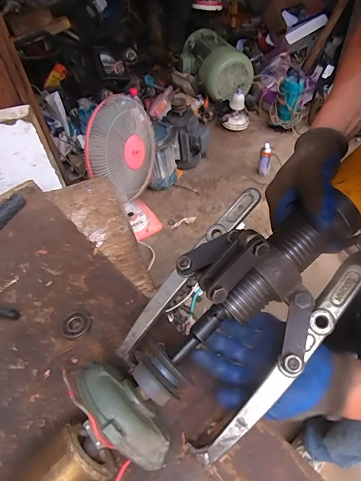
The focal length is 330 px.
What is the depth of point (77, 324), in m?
0.45
